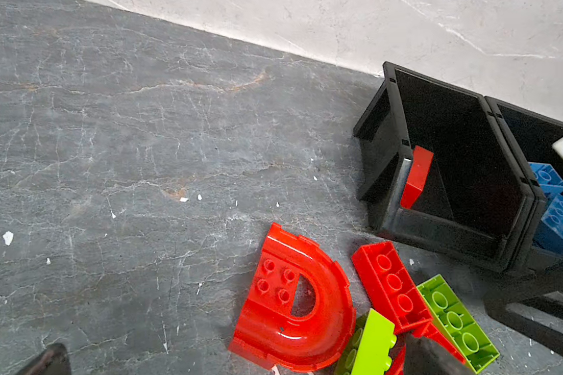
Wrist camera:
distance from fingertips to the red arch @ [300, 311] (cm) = 18.1
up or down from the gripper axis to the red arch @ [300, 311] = down
